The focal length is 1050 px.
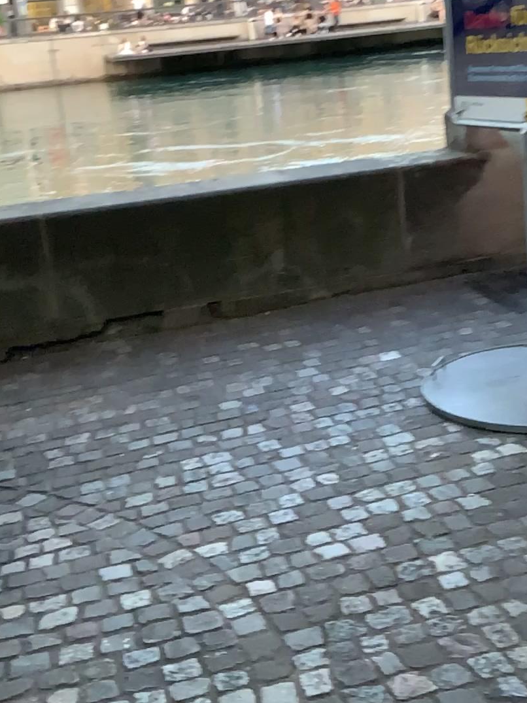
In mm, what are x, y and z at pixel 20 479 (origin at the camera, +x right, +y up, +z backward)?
(-891, -467, -3950)

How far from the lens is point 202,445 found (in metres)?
4.06

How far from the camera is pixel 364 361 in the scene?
15.4ft

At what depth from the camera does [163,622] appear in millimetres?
2844

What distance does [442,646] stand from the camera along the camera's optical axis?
2.56m

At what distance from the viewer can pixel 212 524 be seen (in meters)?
3.39

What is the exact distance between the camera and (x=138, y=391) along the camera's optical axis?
15.5 ft

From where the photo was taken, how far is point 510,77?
3.88 meters

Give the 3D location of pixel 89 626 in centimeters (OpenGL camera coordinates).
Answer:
(-46, -72, -287)

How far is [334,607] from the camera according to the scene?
2797 millimetres

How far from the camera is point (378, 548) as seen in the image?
3.08 m
